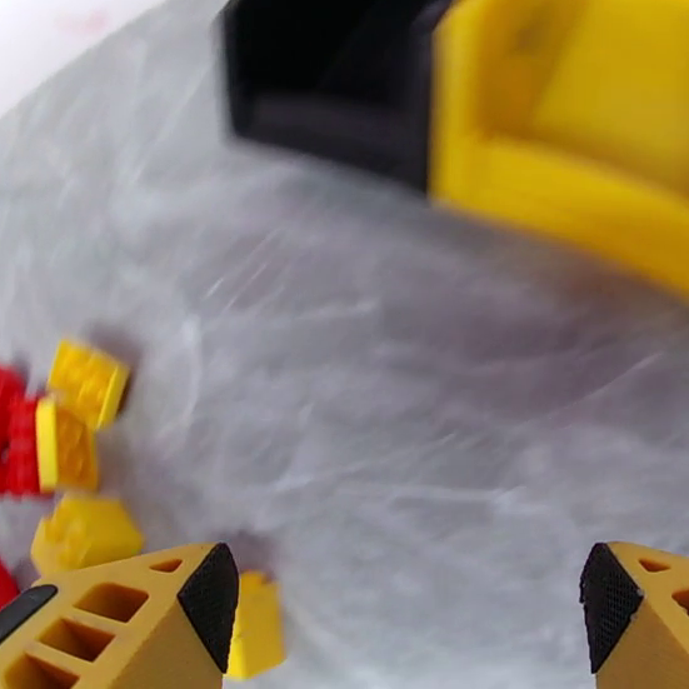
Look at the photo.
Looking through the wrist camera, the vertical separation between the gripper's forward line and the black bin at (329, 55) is 89 millimeters up.
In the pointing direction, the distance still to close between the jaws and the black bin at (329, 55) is 240 millimeters.
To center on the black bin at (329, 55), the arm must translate left.
